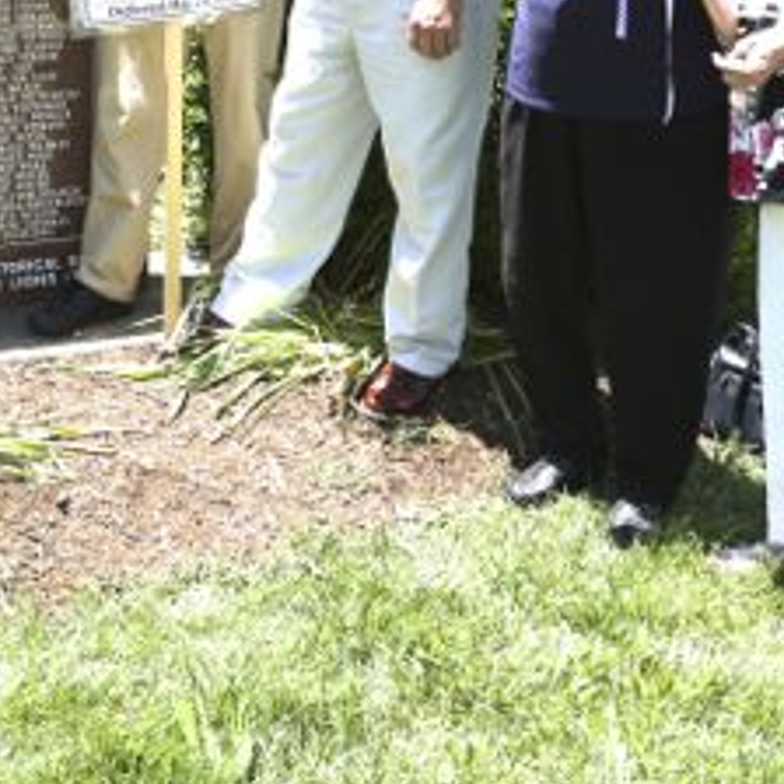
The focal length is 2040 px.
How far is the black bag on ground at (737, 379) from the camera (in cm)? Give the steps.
Edge pixels: (737, 320), (737, 446)
Physical size ≈ 33.1 cm
Apparent size = 446 − 320 = 126 px
Distance = focal length × physical size / apparent size = 2040 × 33.1 / 126 = 535.9 cm
